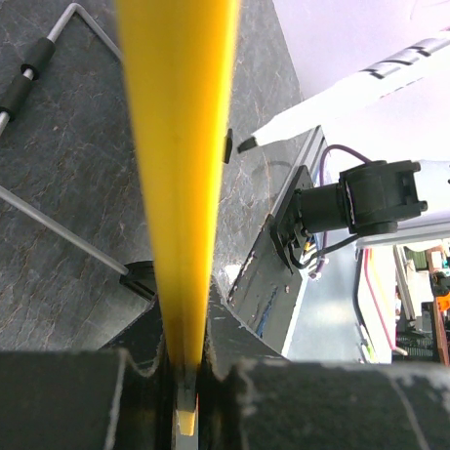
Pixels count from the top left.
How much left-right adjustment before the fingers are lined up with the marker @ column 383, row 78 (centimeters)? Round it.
right: 6
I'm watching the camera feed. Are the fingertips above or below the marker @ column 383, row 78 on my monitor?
below
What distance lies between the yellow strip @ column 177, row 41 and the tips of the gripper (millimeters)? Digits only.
121
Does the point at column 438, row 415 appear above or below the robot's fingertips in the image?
below
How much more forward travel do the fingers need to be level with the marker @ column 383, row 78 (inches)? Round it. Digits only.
1
